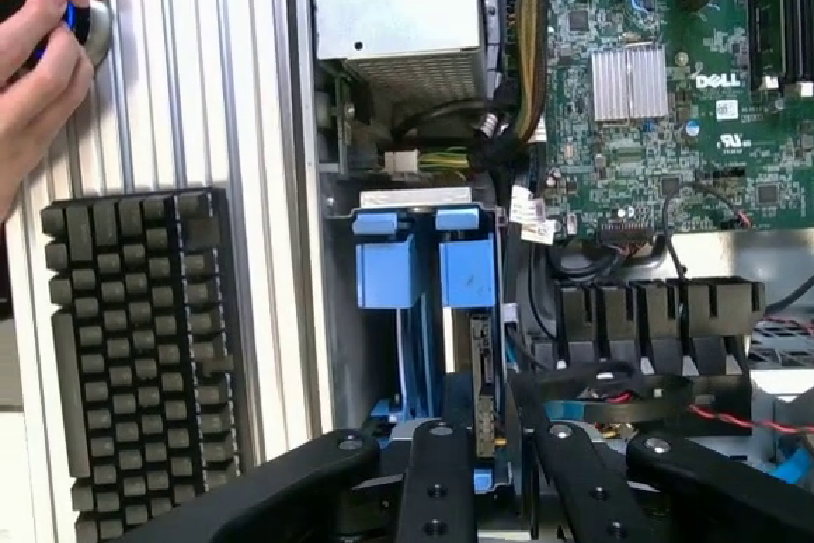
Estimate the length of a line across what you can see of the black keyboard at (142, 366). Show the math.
Actual size: about 12.3 cm
Edge pixels: (59, 374), (236, 357)
Apparent size = sqrt((236 - 59)^2 + (374 - 357)^2) = 178 px
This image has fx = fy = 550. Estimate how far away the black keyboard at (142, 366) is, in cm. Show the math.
Depth = focal length * actual size / apparent size = 550 * 12.3 / 178 = 38.0 cm
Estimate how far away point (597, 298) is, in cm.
28.2
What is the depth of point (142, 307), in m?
0.366
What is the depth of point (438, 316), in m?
0.270
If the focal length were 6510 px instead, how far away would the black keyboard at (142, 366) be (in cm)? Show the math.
Depth = focal length * actual size / apparent size = 6510 * 12.3 / 178 = 449.8 cm
